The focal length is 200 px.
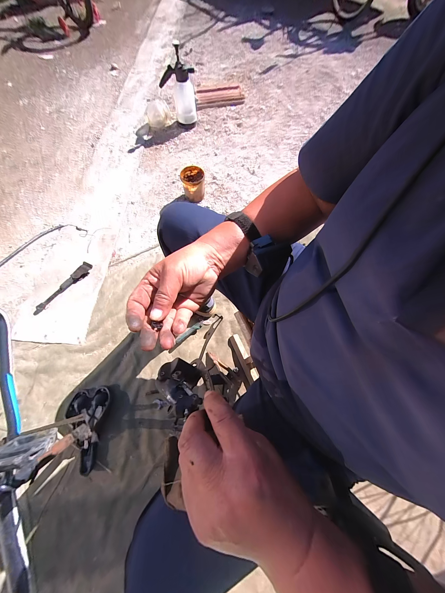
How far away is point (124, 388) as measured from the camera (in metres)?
0.73

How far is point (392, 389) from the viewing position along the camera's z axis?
14.7cm

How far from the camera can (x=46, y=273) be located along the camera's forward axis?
91.9 cm

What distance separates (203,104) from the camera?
54.82 inches

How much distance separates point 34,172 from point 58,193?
0.828 ft

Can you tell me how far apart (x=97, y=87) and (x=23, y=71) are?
0.59m

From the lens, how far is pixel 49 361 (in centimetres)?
76.3

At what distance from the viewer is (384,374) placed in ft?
0.50

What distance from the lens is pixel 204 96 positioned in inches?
55.45

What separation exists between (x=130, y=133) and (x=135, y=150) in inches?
7.42

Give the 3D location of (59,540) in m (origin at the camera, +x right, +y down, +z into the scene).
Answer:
(-0.470, 0.703, 0.584)

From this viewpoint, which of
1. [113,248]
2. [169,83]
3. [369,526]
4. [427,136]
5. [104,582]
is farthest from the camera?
[169,83]

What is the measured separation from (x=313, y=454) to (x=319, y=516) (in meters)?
0.11

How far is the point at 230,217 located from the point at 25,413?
94.7cm

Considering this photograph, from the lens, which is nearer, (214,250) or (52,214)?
(214,250)

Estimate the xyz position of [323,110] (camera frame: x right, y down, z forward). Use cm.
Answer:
(68.0, -125.3, 136.5)

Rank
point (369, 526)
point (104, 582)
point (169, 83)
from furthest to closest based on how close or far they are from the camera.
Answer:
point (169, 83), point (104, 582), point (369, 526)

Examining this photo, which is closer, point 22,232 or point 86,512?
point 86,512

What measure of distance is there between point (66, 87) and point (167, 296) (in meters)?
2.22

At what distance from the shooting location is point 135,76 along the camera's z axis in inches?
60.35

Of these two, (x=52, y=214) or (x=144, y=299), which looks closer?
(x=144, y=299)

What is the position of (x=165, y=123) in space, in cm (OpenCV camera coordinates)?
(-36.9, -111.9, 131.1)

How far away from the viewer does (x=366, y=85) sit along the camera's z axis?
188mm
